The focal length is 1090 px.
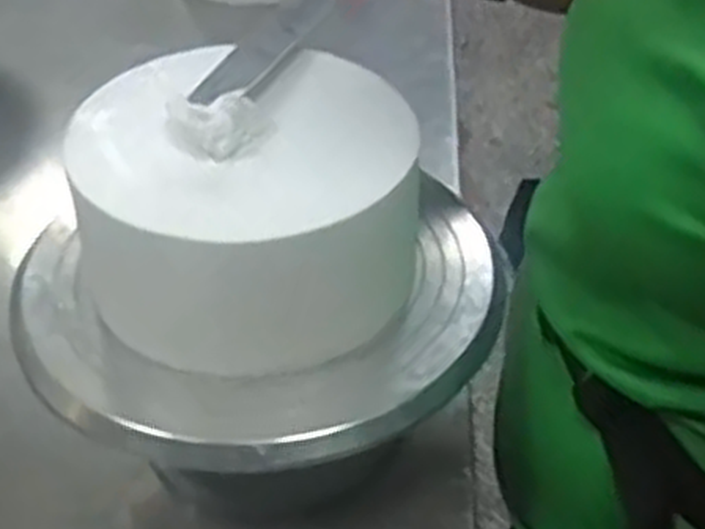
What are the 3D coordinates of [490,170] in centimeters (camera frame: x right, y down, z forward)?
(27.8, -18.7, 217.8)

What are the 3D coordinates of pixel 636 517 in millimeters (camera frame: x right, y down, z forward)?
(162, 144, 611)

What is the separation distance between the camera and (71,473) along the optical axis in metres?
0.741

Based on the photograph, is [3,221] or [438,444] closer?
[438,444]

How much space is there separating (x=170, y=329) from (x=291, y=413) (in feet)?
0.274

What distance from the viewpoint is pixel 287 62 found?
26.28 inches

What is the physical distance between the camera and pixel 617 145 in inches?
20.23

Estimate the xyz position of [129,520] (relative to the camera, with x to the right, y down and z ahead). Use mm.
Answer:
(-140, 163, 710)

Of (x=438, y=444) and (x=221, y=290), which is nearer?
(x=221, y=290)

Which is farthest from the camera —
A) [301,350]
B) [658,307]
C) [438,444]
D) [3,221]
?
[3,221]

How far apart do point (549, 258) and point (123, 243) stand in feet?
0.759

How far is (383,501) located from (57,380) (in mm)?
233

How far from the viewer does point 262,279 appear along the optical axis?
1.840 ft

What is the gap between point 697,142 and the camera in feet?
1.564

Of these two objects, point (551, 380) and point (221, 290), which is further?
point (551, 380)

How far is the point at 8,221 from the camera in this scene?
91.8cm

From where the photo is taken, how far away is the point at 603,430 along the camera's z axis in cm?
61.0

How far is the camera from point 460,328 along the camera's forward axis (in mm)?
636

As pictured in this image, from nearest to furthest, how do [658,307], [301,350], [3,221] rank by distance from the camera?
[658,307] → [301,350] → [3,221]

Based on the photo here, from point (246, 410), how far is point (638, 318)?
0.719 feet

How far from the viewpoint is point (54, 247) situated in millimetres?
695

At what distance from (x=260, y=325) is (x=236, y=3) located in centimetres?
65.3

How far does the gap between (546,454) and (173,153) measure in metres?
0.287
